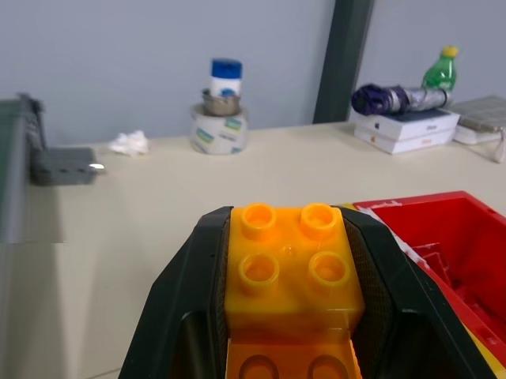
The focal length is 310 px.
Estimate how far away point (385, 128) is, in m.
0.54
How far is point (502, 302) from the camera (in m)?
0.24
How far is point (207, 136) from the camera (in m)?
0.47
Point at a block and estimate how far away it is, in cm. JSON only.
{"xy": [294, 287], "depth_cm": 7.2}
